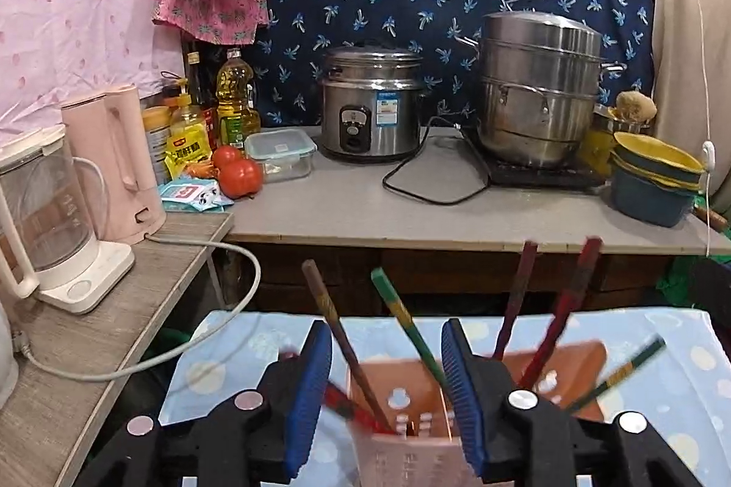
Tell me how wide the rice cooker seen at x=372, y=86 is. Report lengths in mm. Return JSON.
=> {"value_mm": 217}
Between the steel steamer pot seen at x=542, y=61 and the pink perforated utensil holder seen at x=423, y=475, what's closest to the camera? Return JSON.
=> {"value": "pink perforated utensil holder"}
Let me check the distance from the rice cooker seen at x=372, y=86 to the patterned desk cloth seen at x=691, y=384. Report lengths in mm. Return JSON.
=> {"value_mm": 788}
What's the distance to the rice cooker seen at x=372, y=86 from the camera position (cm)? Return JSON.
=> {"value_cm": 76.6}
